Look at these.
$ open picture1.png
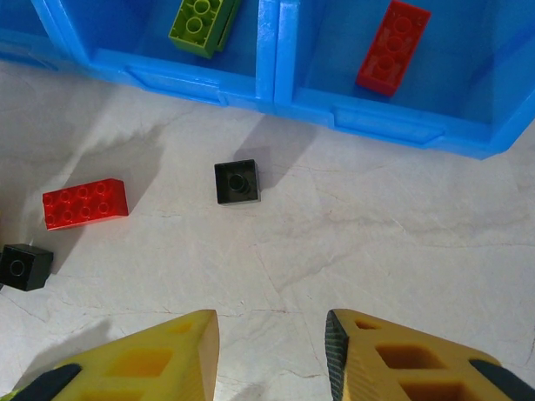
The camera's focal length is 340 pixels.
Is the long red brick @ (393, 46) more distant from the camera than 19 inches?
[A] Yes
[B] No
[B] No
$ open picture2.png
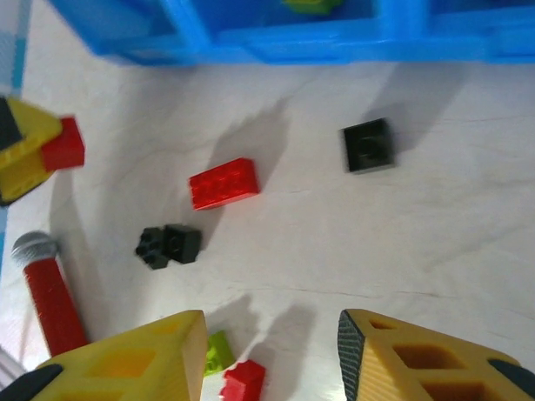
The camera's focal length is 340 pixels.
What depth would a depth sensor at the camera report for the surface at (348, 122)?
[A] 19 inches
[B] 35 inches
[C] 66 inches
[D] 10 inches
[D] 10 inches
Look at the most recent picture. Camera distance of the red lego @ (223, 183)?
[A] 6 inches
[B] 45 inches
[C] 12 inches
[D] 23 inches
[C] 12 inches
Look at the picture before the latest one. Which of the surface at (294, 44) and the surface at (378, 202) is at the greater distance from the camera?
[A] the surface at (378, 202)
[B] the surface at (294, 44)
[A] the surface at (378, 202)
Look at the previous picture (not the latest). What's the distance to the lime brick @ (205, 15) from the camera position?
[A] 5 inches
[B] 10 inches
[B] 10 inches
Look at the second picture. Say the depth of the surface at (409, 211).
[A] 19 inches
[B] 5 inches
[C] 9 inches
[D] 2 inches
[C] 9 inches
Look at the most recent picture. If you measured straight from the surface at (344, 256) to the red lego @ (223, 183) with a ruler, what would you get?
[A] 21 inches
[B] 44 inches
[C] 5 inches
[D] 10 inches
[C] 5 inches
